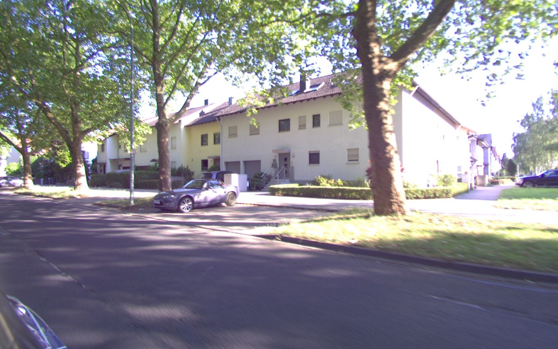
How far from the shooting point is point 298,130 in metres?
23.8

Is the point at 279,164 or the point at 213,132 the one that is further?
the point at 213,132

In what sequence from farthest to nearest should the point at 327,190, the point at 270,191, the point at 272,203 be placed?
the point at 270,191
the point at 327,190
the point at 272,203

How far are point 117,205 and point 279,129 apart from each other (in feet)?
47.2

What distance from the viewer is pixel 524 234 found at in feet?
20.8

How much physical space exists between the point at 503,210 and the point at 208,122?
26.4 metres

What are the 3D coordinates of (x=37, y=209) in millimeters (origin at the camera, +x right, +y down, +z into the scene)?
(-11155, 1580, 14020)

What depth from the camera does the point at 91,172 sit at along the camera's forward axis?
44.7m

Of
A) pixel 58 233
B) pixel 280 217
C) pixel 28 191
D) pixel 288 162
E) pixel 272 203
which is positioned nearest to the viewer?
pixel 58 233

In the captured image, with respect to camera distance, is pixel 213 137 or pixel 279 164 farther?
pixel 213 137

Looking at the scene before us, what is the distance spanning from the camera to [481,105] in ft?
31.8

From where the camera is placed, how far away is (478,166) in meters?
46.7

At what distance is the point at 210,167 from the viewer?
3258 centimetres

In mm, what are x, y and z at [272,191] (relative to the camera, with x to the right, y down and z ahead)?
(-518, 1248, 22686)

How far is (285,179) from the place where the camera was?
77.3 feet

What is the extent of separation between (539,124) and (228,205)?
45.9 metres

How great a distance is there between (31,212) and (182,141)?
2163 centimetres

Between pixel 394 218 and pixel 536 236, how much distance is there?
8.88 ft

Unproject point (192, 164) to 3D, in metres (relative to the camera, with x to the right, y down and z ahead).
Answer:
(-9.89, -1.12, 34.53)

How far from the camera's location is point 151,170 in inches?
1302

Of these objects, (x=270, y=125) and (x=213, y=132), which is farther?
(x=213, y=132)

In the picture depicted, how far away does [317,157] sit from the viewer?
22.9 meters

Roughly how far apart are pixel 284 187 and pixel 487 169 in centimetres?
6443
